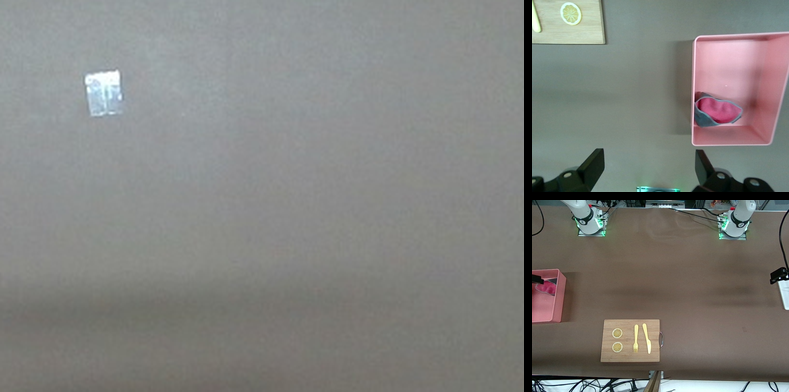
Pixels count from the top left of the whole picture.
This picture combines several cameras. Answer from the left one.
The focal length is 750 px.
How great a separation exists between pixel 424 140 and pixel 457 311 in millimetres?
133

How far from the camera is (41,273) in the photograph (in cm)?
54.4

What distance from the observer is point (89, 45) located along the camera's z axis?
542 millimetres

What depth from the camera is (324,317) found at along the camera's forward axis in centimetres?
58.0

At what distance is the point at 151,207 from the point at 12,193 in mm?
104

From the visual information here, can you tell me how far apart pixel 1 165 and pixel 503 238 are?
0.381 metres

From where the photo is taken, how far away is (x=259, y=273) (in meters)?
0.570

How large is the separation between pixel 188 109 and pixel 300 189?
103mm

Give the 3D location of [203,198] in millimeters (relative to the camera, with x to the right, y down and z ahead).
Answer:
(-44, 2, 561)

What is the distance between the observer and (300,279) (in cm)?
57.6

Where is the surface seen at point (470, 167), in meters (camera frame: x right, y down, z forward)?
(0.152, -0.020, 0.591)

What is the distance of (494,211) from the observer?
596mm

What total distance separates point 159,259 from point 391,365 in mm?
197

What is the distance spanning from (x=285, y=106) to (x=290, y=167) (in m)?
0.044

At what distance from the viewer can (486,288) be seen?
0.598 m

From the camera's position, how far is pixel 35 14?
53.5 centimetres

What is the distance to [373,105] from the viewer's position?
57.7cm

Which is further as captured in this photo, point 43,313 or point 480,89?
point 480,89

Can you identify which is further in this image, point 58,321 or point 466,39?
point 466,39

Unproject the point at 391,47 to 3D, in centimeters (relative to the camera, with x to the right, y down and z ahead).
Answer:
(9.1, -10.6, 57.7)
